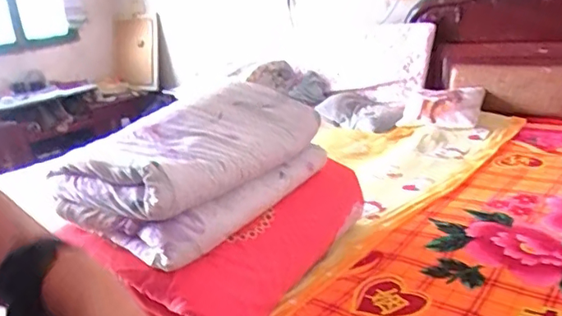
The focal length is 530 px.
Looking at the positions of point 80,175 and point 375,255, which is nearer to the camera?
point 80,175

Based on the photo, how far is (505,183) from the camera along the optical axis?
1767mm

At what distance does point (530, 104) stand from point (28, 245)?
2.615 meters

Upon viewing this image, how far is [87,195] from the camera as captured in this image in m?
1.077

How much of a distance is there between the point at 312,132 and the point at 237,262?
430 mm

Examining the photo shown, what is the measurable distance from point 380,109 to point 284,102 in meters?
1.404

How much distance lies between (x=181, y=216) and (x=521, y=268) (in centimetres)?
83.5

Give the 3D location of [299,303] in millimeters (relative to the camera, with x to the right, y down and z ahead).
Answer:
(42, 329, 1202)

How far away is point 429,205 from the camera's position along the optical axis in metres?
1.661

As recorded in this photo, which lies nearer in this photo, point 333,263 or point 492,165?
point 333,263

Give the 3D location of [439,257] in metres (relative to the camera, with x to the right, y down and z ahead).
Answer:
(0.400, 0.249, 1.332)

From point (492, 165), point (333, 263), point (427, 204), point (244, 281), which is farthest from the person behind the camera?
point (492, 165)

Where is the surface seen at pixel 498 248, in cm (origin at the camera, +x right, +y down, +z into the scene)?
(55.8, 23.1, 135.9)

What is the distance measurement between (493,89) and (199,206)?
208.3cm

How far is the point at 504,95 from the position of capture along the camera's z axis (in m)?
2.568

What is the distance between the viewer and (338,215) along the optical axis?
1469 millimetres

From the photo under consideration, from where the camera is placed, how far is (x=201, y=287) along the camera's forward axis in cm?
105.3

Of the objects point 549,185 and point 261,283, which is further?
point 549,185

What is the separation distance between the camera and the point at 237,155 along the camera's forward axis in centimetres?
112.4

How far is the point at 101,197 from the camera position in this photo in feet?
3.452

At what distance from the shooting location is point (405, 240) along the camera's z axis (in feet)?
4.711

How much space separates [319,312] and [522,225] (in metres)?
0.711

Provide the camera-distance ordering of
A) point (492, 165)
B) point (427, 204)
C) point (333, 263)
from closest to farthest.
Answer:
1. point (333, 263)
2. point (427, 204)
3. point (492, 165)
